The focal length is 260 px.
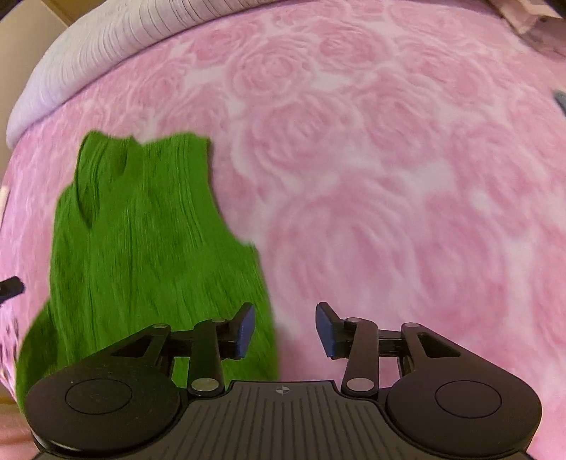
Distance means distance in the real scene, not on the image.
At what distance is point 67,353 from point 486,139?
0.557 m

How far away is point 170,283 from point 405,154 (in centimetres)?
25.7

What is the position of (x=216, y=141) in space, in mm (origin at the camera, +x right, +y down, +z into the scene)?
(-75, -123, 284)

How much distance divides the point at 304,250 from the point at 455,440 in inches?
7.64

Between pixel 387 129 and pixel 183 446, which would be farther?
pixel 387 129

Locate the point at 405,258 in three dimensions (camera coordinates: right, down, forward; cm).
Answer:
(10.1, 0.9, 19.9)

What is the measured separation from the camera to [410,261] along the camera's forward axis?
19.8cm

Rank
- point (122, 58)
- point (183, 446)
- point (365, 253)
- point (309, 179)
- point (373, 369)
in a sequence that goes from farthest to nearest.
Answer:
point (122, 58) > point (309, 179) > point (365, 253) > point (373, 369) > point (183, 446)

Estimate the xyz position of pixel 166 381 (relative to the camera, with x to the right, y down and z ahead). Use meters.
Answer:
(-0.029, 0.034, 0.056)

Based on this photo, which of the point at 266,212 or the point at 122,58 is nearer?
the point at 266,212

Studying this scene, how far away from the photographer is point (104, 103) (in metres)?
0.386

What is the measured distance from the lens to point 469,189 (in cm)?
19.7

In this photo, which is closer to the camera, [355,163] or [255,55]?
[355,163]

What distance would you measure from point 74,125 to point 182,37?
12.01 inches

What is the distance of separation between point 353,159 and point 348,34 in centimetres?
22.3

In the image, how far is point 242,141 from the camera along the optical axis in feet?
0.896

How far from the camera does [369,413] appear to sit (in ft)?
0.155

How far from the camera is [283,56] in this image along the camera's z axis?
293mm

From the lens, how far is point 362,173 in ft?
0.748

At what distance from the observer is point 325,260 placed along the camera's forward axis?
216mm

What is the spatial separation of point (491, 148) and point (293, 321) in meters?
0.268

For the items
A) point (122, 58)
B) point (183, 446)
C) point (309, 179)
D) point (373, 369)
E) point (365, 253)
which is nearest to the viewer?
point (183, 446)

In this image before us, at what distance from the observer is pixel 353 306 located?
20.0 centimetres
